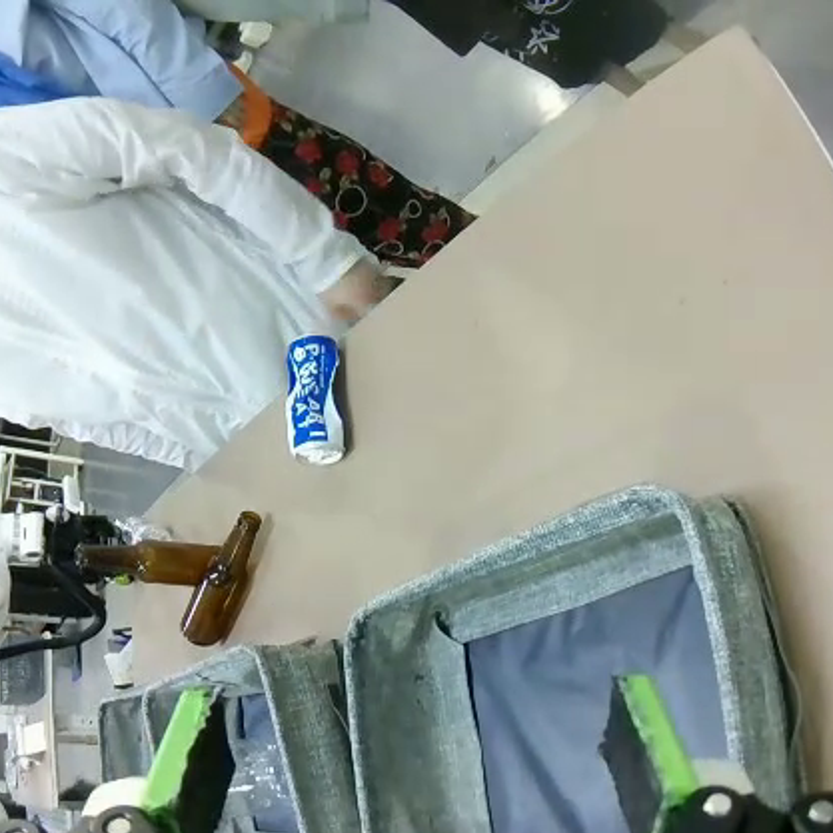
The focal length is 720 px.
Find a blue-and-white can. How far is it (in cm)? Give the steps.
Pixel: (316, 434)
Edges: (287, 402), (335, 399)
Size in pixels = √((335 - 287)² + (402 - 399)²) = 48 px
Physical size ≈ 4.9 cm
Depth = focal length × physical size / size in pixels = 720 × 4.9 / 48 = 73.5 cm
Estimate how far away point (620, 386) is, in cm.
45.6
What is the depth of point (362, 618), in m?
0.505
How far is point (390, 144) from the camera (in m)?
2.199
